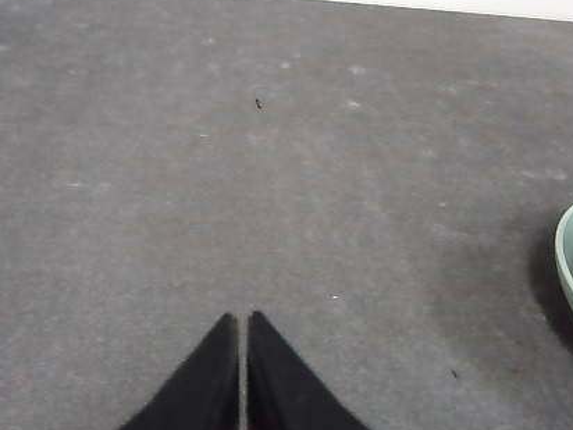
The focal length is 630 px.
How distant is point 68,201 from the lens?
33.9 centimetres

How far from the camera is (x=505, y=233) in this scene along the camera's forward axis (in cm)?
37.7

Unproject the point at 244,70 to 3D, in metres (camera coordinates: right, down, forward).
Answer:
(-0.035, -0.120, 0.516)

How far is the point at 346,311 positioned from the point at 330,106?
219 mm

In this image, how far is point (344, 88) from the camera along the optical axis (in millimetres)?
511

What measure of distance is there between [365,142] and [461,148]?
0.07 meters

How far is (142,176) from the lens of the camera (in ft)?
1.21

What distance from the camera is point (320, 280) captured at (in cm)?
31.9

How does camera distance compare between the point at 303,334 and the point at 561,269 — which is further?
the point at 561,269

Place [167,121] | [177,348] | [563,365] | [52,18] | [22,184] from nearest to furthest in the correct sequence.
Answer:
[177,348] → [563,365] → [22,184] → [167,121] → [52,18]

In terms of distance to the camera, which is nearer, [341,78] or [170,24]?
[341,78]

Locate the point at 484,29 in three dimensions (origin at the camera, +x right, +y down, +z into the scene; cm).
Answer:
(21.1, -19.9, 68.4)

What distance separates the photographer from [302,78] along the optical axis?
516 millimetres

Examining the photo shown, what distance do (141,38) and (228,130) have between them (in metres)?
0.17

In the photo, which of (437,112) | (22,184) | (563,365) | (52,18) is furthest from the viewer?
(52,18)

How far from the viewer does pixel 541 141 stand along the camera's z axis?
48.4 centimetres

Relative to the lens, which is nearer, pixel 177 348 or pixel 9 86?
pixel 177 348

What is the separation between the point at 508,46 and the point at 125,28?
381 mm

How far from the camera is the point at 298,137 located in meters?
0.43

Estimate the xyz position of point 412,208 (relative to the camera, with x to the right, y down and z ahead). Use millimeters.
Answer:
(75, -4, 383)

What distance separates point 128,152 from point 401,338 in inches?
7.89

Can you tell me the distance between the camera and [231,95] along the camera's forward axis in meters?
0.47

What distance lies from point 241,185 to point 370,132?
12.6cm
